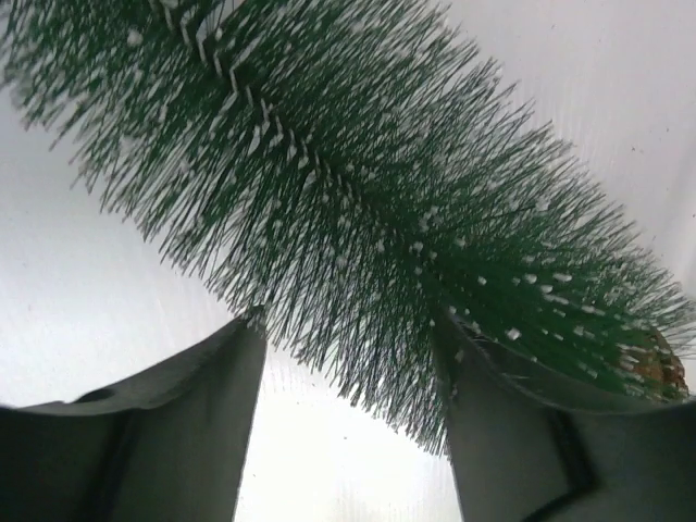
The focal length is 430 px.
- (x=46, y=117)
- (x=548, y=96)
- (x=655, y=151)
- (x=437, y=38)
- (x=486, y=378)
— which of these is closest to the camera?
(x=486, y=378)

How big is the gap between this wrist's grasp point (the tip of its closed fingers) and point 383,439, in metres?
0.172

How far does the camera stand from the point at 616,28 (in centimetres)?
21.0

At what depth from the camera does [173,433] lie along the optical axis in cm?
7.4

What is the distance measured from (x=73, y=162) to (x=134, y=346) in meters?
0.090

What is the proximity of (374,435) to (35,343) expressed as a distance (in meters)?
0.199

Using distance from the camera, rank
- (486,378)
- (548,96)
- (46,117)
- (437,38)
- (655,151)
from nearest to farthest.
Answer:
(486,378) < (46,117) < (437,38) < (548,96) < (655,151)

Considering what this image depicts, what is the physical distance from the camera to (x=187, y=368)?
0.298 feet

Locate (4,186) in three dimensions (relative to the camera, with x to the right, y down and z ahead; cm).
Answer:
(-13.4, -3.0, 16.3)

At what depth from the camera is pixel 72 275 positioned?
7.24 inches

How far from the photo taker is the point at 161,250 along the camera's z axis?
0.191 meters

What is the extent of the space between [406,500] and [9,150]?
32.7 centimetres

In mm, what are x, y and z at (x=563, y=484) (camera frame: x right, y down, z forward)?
(31, 32, 62)

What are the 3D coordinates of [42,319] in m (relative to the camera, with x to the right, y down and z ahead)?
(-0.138, 0.024, 0.188)

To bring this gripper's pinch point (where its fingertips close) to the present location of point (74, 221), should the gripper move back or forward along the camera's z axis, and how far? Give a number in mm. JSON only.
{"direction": "forward", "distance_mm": 26}

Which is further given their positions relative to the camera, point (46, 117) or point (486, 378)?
point (46, 117)

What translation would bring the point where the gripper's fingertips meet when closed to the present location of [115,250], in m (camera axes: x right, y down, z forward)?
(-0.102, -0.024, 0.036)

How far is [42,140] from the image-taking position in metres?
0.160

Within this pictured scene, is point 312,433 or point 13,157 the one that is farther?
point 312,433

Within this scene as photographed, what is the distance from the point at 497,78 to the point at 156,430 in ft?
0.673

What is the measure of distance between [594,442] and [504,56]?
19.6cm

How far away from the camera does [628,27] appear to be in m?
0.212

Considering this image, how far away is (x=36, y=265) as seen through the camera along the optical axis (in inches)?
7.01

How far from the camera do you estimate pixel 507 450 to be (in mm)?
79

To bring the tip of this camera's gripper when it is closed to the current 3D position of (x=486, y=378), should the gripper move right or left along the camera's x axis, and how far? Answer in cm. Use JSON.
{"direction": "right", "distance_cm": 3.0}

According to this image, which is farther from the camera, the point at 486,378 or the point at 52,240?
the point at 52,240

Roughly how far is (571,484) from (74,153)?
0.626ft
